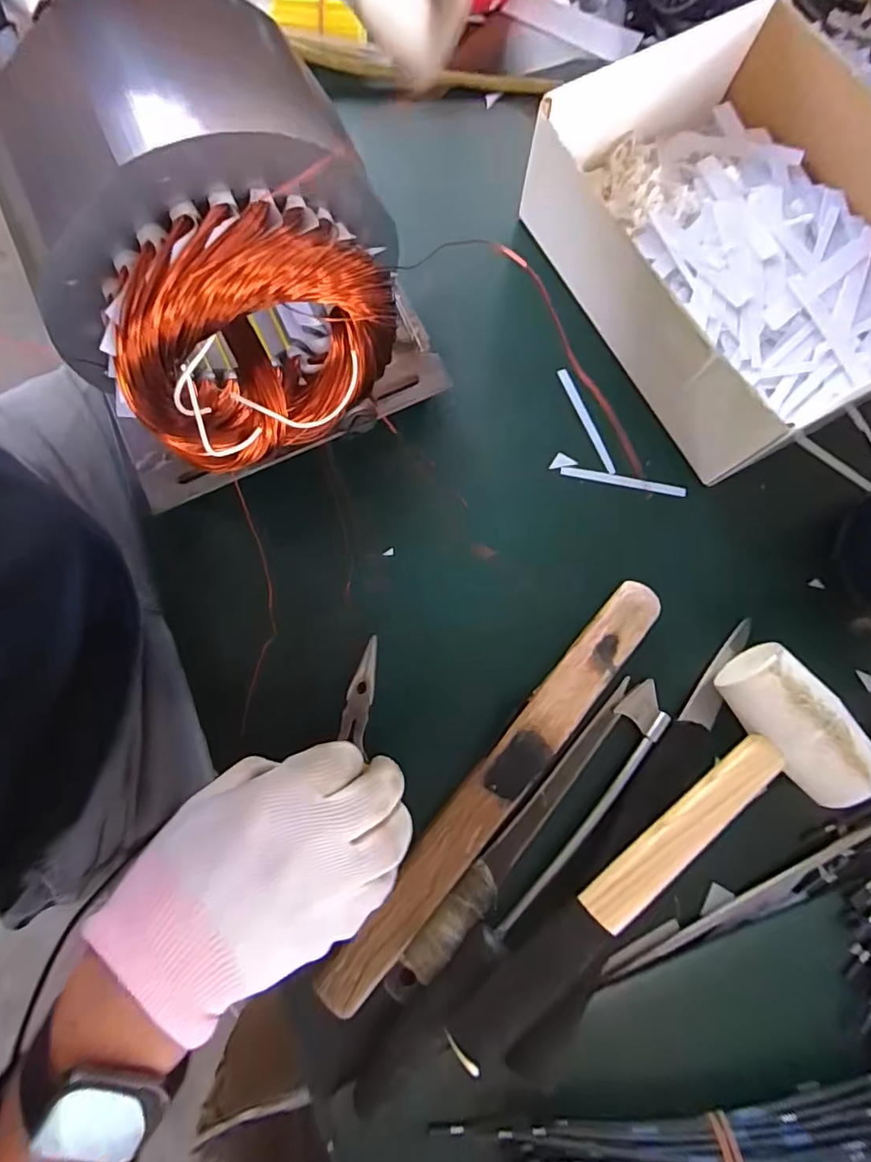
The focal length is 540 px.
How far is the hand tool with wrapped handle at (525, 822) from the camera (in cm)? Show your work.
Endpoints: (628, 686), (389, 990)
True size ≈ 21.5 cm
Apparent size = √((628 − 389)² + (990 − 686)²) = 387 px
Depth = focal length × true size / apparent size = 540 × 21.5 / 387 = 30.0 cm
